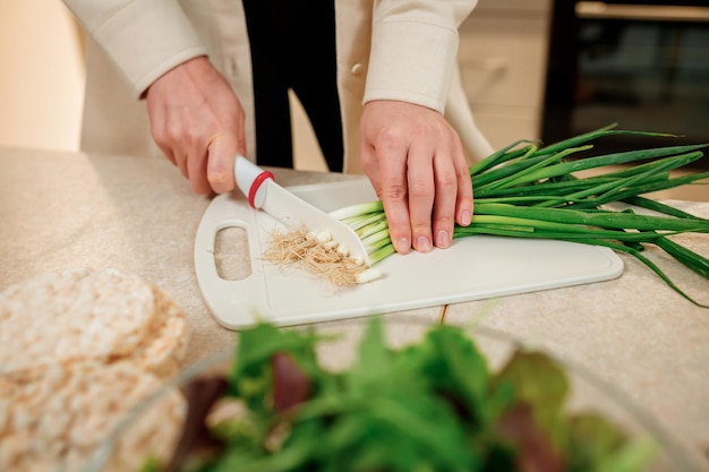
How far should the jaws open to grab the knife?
The real width of the knife is roughly 2.6 centimetres.
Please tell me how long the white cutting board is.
The true length of the white cutting board, not its pixel size, is 34.1 centimetres.
